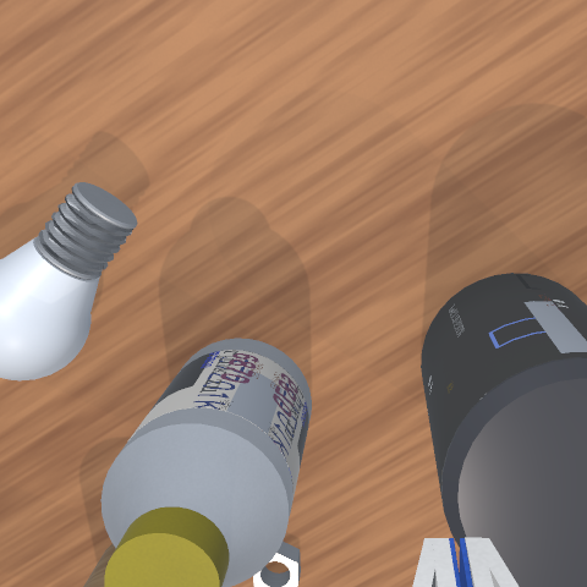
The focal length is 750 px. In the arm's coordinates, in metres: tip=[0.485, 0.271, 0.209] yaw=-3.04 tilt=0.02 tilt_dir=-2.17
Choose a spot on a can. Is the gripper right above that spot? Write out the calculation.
Can: at (558, 438)
Where the gripper would land: (407, 286)
Offset right in the image ≈ 0.036 m
Offset up in the image ≈ -0.015 m
Image right, in the arm's axes = (cos(yaw), sin(yaw)) = (cos(-3.04), sin(-3.04)) = (-0.995, -0.101)
Image up, in the arm's axes = (-sin(yaw), cos(yaw)) = (0.101, -0.995)
Move = offset right × image right + offset up × image up = 0.036 × (-0.995, -0.101) + (-0.015) × (0.101, -0.995) = (-0.037, 0.011) m
New position = tip + move = (0.485, 0.271) + (-0.037, 0.011) = (0.448, 0.282) m
Distance to move = √((-0.037)² + 0.011²) = 0.039 m
Lined up (within 0.02 m)? 0.039 ≥ 0.02, so no
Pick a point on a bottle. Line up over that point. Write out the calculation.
Bottle: at (209, 471)
Where the gripper would land: (407, 286)
Offset right in the image ≈ -0.060 m
Offset up in the image ≈ -0.031 m
Image right, in the arm's axes = (cos(yaw), sin(yaw)) = (cos(-3.04), sin(-3.04)) = (-0.995, -0.101)
Image up, in the arm's axes = (-sin(yaw), cos(yaw)) = (0.101, -0.995)
Move = offset right × image right + offset up × image up = -0.060 × (-0.995, -0.101) + (-0.031) × (0.101, -0.995) = (0.057, 0.037) m
New position = tip + move = (0.485, 0.271) + (0.057, 0.037) = (0.542, 0.308) m
Distance to move = √(0.057² + 0.037²) = 0.068 m
Already lined up (within 0.02 m)? 0.068 ≥ 0.02, so no
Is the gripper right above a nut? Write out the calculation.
Nut: at (283, 579)
Where the gripper would land: (407, 286)
Offset right in the image ≈ -0.054 m
Offset up in the image ≈ -0.130 m
Image right, in the arm's axes = (cos(yaw), sin(yaw)) = (cos(-3.04), sin(-3.04)) = (-0.995, -0.101)
Image up, in the arm's axes = (-sin(yaw), cos(yaw)) = (0.101, -0.995)
Move = offset right × image right + offset up × image up = -0.054 × (-0.995, -0.101) + (-0.130) × (0.101, -0.995) = (0.041, 0.135) m
New position = tip + move = (0.485, 0.271) + (0.041, 0.135) = (0.526, 0.406) m
Distance to move = √(0.041² + 0.135²) = 0.141 m
Lined up (within 0.02 m)? 0.141 ≥ 0.02, so no
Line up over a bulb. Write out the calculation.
Bulb: at (42, 290)
Where the gripper would land: (407, 286)
Offset right in the image ≈ -0.128 m
Offset up in the image ≈ 0.009 m
Image right, in the arm's axes = (cos(yaw), sin(yaw)) = (cos(-3.04), sin(-3.04)) = (-0.995, -0.101)
Image up, in the arm's axes = (-sin(yaw), cos(yaw)) = (0.101, -0.995)
Move = offset right × image right + offset up × image up = -0.128 × (-0.995, -0.101) + 0.009 × (0.101, -0.995) = (0.128, 0.004) m
New position = tip + move = (0.485, 0.271) + (0.128, 0.004) = (0.613, 0.275) m
Distance to move = √(0.128² + 0.004²) = 0.128 m
Already lined up (within 0.02 m)? 0.128 ≥ 0.02, so no
